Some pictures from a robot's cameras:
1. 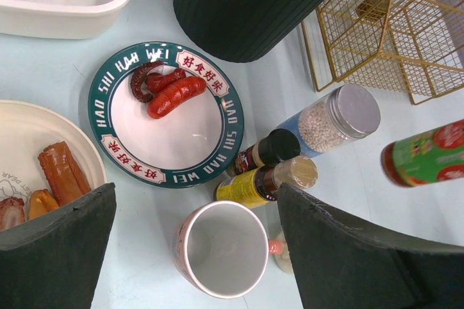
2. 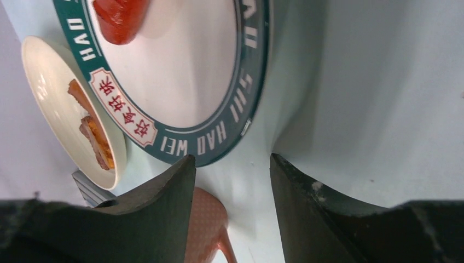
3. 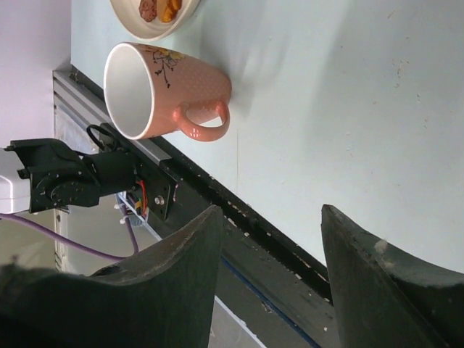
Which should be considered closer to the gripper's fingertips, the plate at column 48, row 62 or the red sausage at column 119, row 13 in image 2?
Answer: The red sausage
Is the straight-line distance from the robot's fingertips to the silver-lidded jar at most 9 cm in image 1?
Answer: No
